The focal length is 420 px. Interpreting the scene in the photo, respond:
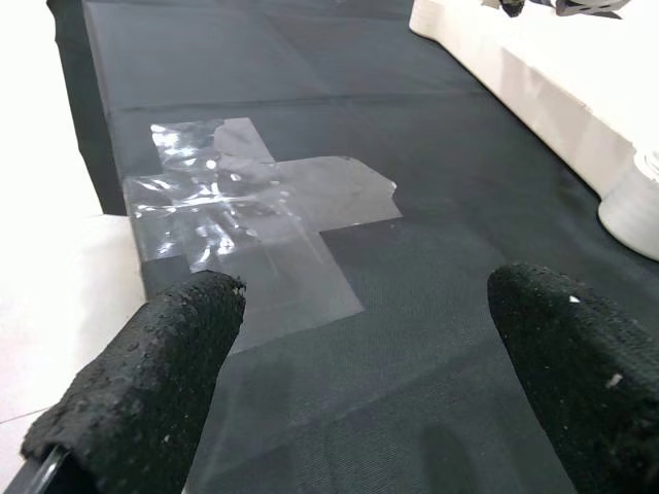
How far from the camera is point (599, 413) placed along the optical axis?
0.212 ft

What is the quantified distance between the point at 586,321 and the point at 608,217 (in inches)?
8.87

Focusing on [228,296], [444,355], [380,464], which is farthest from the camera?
[444,355]

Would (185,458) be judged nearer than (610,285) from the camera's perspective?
Yes

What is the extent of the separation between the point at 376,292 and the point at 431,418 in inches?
2.47

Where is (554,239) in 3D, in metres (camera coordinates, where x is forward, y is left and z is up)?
(0.239, -0.128, 0.005)

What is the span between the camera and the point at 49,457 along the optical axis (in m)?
0.050

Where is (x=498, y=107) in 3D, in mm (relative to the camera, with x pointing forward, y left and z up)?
(360, -144, 122)

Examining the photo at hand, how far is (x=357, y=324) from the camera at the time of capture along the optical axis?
174mm

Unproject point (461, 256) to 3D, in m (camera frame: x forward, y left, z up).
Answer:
(0.216, -0.067, -0.005)

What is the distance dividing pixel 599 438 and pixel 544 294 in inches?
0.94

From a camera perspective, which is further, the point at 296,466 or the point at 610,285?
the point at 610,285

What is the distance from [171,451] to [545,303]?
6.8 centimetres

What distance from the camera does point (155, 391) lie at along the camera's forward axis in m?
0.062

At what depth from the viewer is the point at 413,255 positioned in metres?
0.211

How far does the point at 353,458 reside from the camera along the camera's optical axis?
0.129 metres

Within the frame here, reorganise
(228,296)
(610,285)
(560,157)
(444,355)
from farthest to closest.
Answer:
(560,157) → (610,285) → (444,355) → (228,296)

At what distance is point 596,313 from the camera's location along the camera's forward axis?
0.232 ft

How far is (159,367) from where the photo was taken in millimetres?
63

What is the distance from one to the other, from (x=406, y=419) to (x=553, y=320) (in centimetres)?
8.2

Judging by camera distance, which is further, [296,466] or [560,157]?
[560,157]

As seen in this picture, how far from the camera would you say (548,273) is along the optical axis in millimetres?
85
